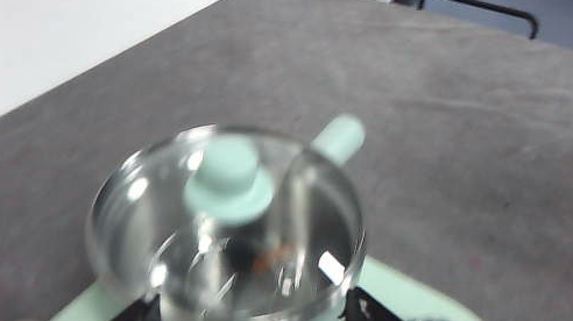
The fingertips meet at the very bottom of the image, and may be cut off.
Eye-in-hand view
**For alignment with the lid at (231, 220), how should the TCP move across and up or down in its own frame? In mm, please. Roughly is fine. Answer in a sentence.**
To center the lid at (231, 220) on the tool axis, the gripper moves 14 millimeters left and 49 millimeters down.

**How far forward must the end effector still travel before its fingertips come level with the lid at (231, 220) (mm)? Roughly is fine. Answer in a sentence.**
For the fingertips to be even with the lid at (231, 220), the arm must advance 154 millimeters.

